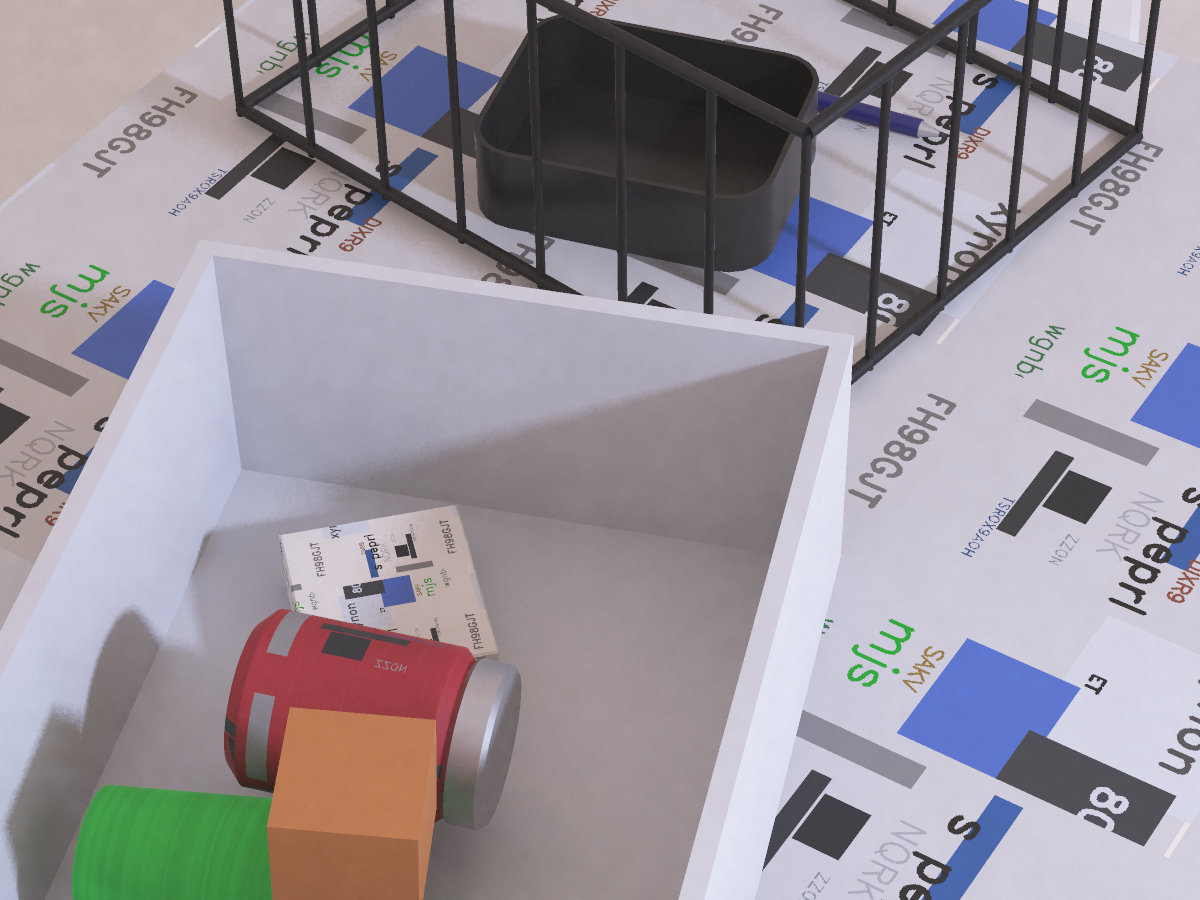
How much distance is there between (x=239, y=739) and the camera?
3.550ft

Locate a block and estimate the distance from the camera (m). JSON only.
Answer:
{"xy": [352, 807], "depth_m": 0.996}

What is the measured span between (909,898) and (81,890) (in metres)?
0.298

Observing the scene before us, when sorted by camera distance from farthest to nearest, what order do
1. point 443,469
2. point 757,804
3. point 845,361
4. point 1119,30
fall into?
point 1119,30 > point 443,469 > point 845,361 > point 757,804

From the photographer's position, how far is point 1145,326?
133.7 centimetres

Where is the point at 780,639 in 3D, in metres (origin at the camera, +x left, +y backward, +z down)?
(-0.063, -1.067, 0.066)

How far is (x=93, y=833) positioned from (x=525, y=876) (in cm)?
16.0

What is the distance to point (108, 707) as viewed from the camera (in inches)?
45.43

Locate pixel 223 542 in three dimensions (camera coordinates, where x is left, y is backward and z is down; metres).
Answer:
(0.153, -1.246, 0.038)

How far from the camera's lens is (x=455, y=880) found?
1.120m

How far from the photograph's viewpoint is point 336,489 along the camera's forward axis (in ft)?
4.156

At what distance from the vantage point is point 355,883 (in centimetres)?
100.9

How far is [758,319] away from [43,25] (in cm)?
161.4

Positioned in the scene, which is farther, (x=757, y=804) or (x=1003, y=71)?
(x=1003, y=71)

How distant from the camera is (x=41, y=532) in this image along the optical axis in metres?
1.255

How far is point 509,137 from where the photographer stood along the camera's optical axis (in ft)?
4.678

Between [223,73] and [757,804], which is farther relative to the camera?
[223,73]

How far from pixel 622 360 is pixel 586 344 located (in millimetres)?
15
